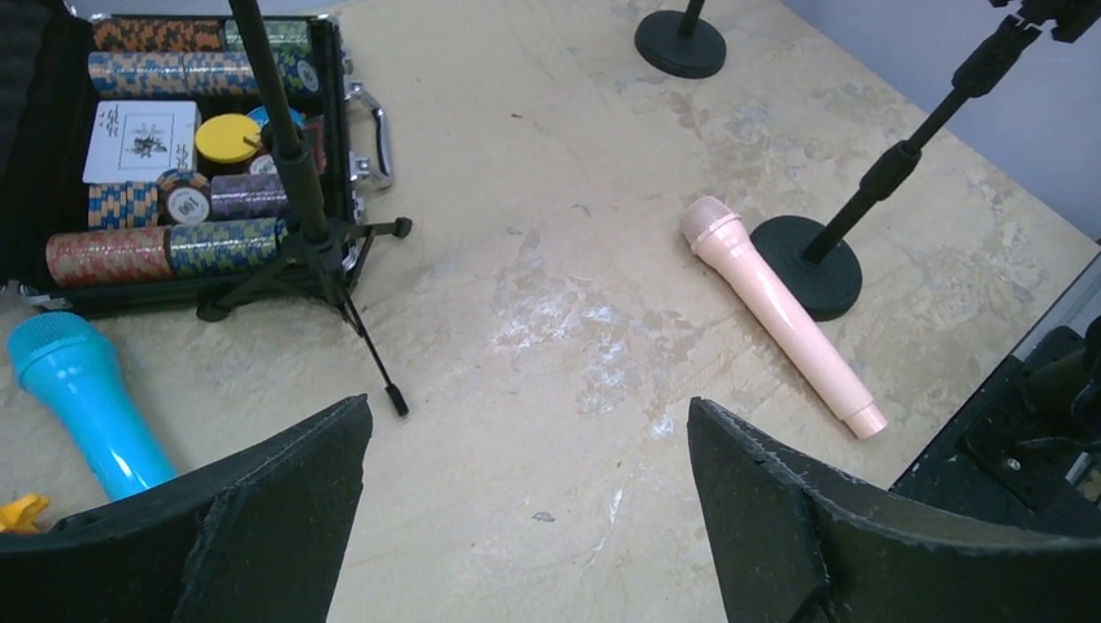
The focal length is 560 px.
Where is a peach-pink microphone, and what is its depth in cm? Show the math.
Pixel: (713, 227)
Endpoints: (691, 205), (884, 428)
Size in pixels = √((884 - 691)² + (428 - 205)²) = 295 px
Real size ≈ 23.1 cm
Distance from the camera = focal length · real size / size in pixels = 560 · 23.1 / 295 = 43.9 cm
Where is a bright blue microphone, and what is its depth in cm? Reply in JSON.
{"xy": [62, 356], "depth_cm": 32.9}
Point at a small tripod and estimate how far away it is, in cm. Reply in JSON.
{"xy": [318, 239], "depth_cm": 33.3}
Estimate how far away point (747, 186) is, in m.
0.56
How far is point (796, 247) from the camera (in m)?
0.51
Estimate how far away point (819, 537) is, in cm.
7.6
